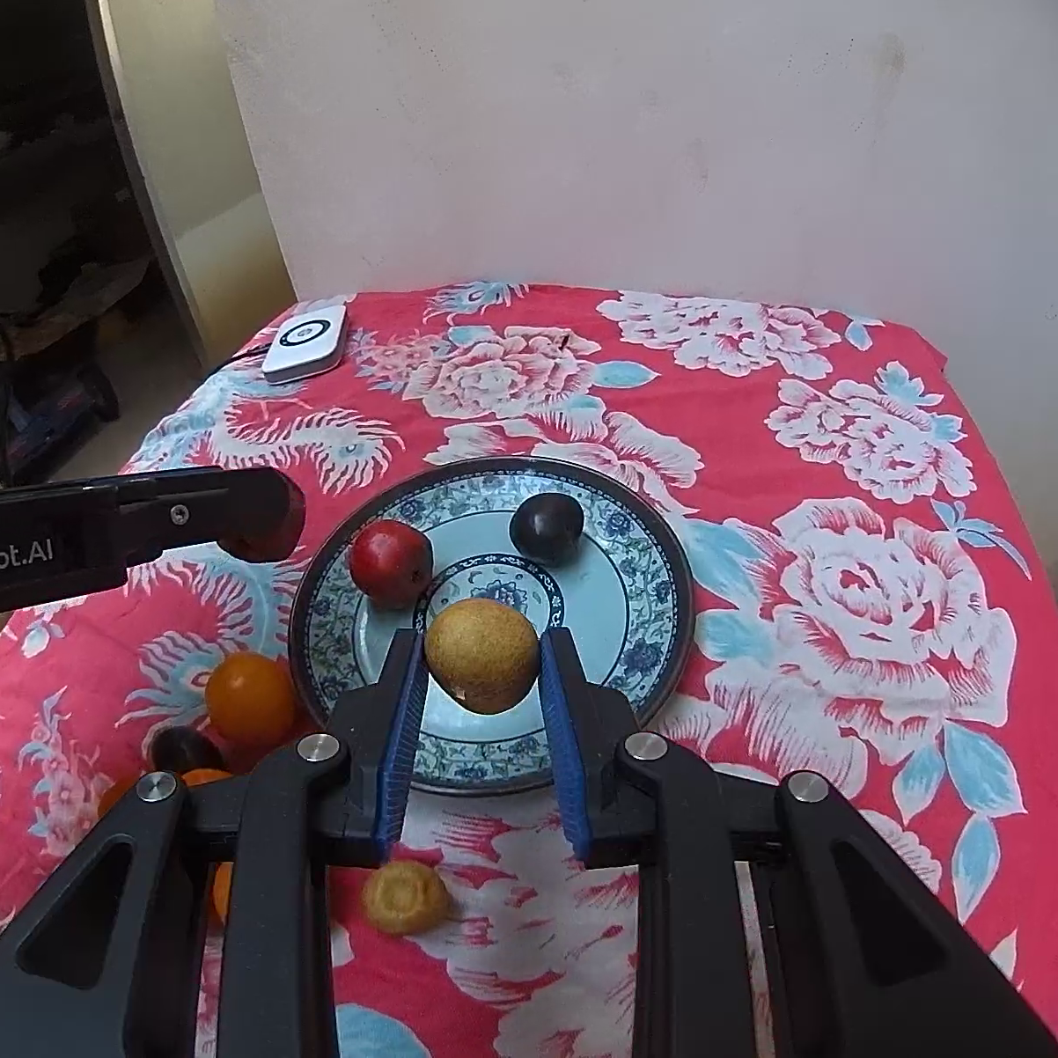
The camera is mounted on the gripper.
1. I'm trying to tell which is farther from the camera, the red fruit at 390,562 or the round yellow fruit at 482,654.
I'd go with the red fruit.
2. How wide is the red fruit at 390,562, so I know how far to open the claw? Round it.
Probably around 0.03 metres.
3. the depth at the dark plum? Round it.
The camera is 0.20 metres from the dark plum.
